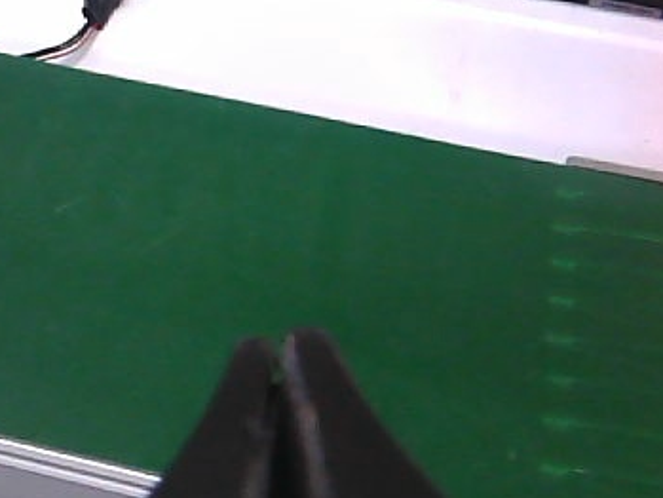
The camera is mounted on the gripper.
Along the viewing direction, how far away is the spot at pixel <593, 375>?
12.2 in.

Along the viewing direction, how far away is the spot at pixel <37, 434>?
11.2 in.

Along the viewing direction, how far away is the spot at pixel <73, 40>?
18.1 in.

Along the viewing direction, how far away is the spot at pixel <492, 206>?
13.5 in.

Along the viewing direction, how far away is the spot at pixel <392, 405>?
11.8 in.

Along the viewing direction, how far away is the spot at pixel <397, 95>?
18.2 in.

